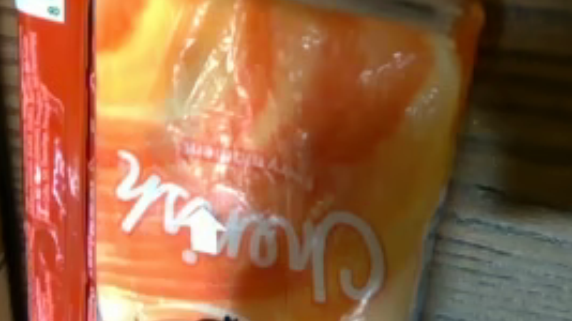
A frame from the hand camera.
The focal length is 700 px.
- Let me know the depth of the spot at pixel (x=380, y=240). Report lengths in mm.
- About 93 millimeters
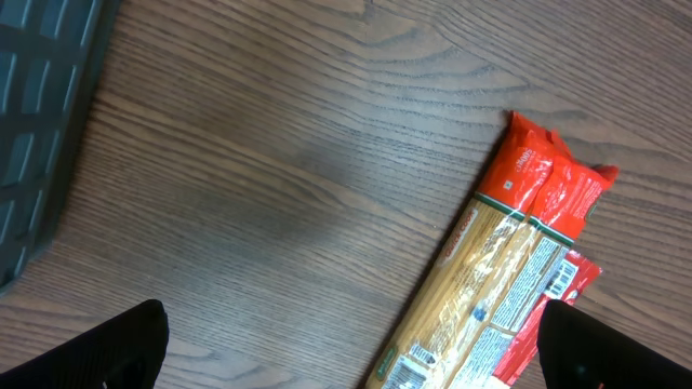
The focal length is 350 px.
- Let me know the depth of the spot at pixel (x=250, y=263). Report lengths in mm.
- About 268 millimeters
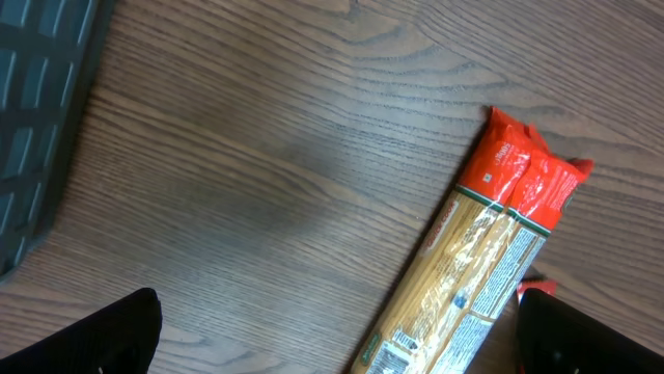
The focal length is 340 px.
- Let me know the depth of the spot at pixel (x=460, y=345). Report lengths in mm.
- About 265 millimeters
